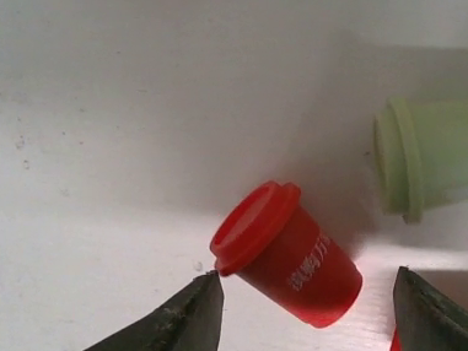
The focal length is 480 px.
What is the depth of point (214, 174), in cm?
16.9
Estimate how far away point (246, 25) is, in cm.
15.0
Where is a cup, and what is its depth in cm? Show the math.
Position in the image: (441, 151)
Edge pixels: (463, 101), (465, 199)
Size in pixels = √((465 - 463)² + (199 - 101)²) = 98 px
Real size ≈ 2.6 cm
Distance from the camera = focal length × real size / size in pixels = 480 × 2.6 / 98 = 12.7 cm
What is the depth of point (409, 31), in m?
0.139
